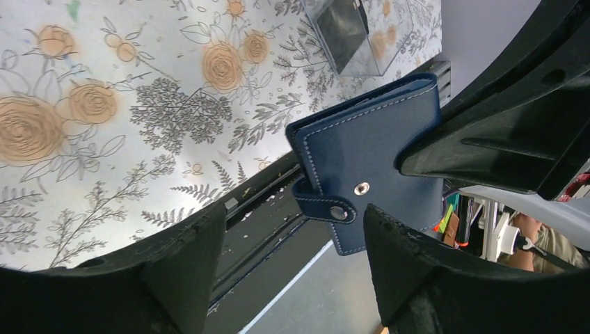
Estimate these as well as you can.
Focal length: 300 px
To bring the metal snap stud seen at (361, 188) into line with the stationary gripper, toward which side of the picture should it be moved? Format: JSON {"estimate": "left"}
From the camera's view, is my hand to the left of the blue wallet seen at (349, 140)? Format: JSON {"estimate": true}
